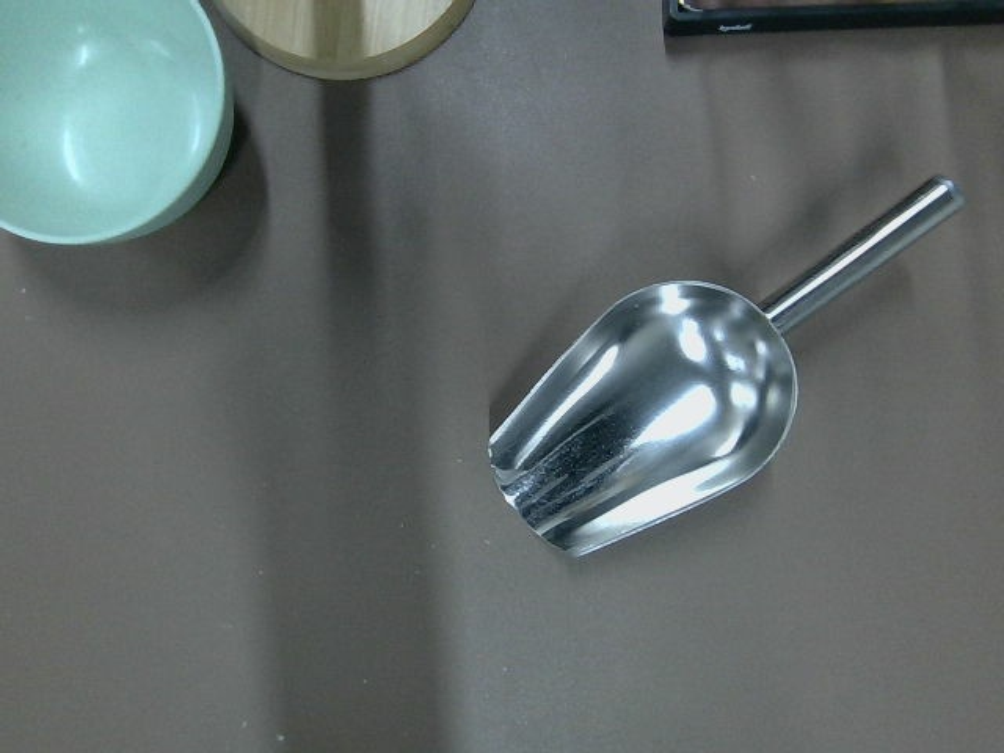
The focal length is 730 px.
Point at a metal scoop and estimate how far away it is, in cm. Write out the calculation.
Pixel: (667, 403)
Opposite edges: (700, 282), (781, 443)
Size in the image = √((781 - 700)² + (443 - 282)²) = 180 px
Physical size ≈ 7.9 cm
Distance = focal length × physical size / size in the image = 730 × 7.9 / 180 = 32.0 cm
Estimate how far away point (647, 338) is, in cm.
33.6
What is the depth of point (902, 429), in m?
0.355
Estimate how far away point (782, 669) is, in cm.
35.5
